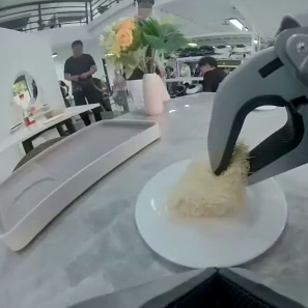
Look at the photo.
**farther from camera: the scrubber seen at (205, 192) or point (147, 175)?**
That would be point (147, 175).

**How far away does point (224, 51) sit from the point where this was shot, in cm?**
Somewhere near 268cm.

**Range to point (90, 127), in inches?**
18in, roughly.

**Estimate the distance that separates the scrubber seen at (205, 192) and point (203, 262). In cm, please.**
Somewhere around 6cm.

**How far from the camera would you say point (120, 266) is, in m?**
It's about 0.12m away.

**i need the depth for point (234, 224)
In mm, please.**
I'd say 115mm.

